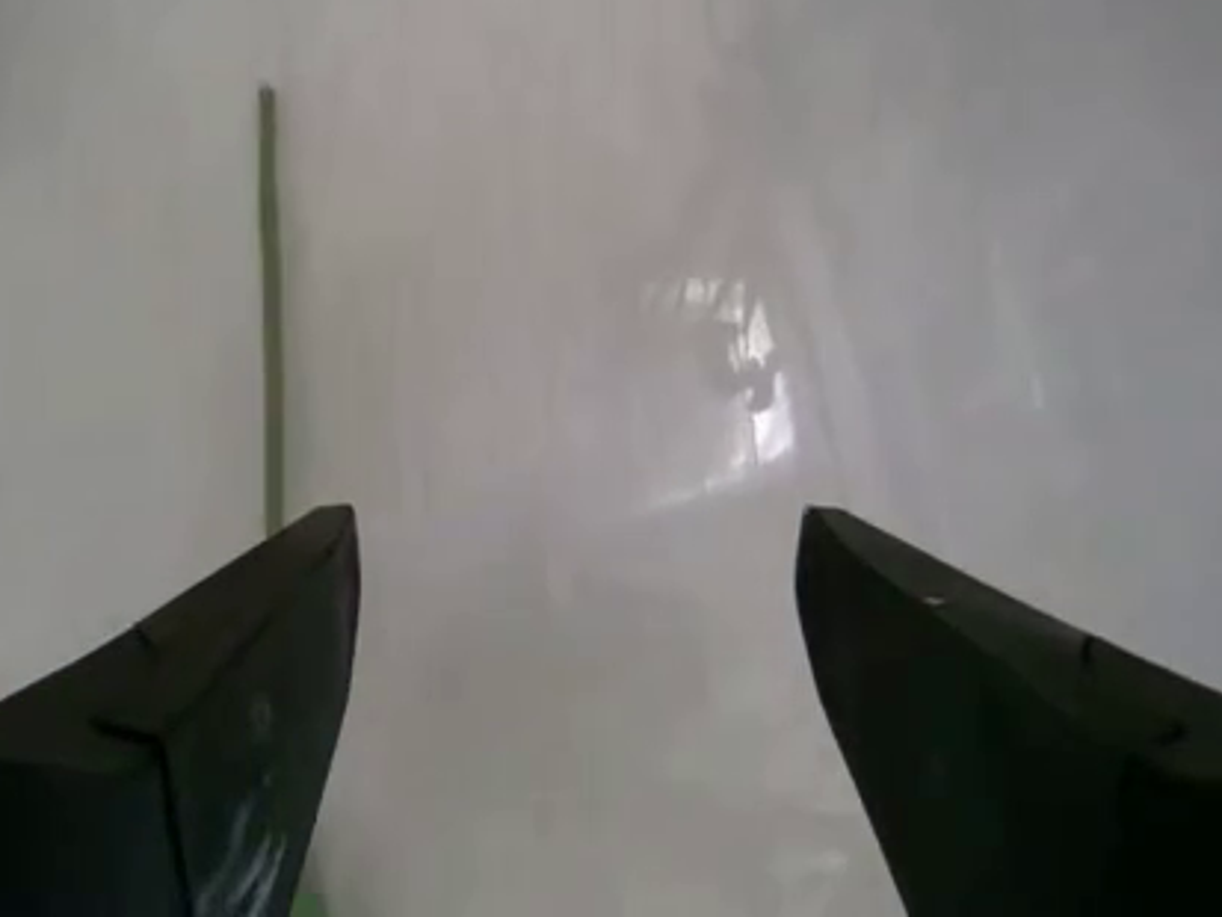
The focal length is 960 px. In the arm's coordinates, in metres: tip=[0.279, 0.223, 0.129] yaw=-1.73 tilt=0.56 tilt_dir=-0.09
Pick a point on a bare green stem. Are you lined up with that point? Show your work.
Bare green stem: at (270, 297)
Spot straight below the gripper: (560, 571)
Error right in the image ≈ -0.075 m
Error up in the image ≈ 0.070 m
Image right, in the arm's axes = (cos(yaw), sin(yaw)) = (cos(-1.73), sin(-1.73)) = (-0.159, -0.987)
Image up, in the arm's axes = (-sin(yaw), cos(yaw)) = (0.987, -0.159)
Move = error right * image right + error up * image up = -0.075 * (-0.159, -0.987) + 0.070 * (0.987, -0.159) = (0.081, 0.063) m
New position = tip + move = (0.279, 0.223) + (0.081, 0.063) = (0.360, 0.286) m
Distance to move = sqrt(0.081^2 + 0.063^2) = 0.103 m
Lined up (within 0.02 m)? 0.103 >= 0.02, so no
